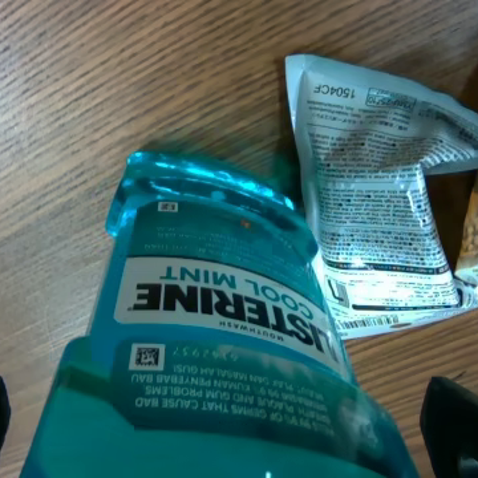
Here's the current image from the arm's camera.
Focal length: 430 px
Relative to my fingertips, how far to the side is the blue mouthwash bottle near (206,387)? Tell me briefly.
Approximately 1 millimeter left.
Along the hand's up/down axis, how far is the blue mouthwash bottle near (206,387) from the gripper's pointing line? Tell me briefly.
Estimate: 19 millimeters up.
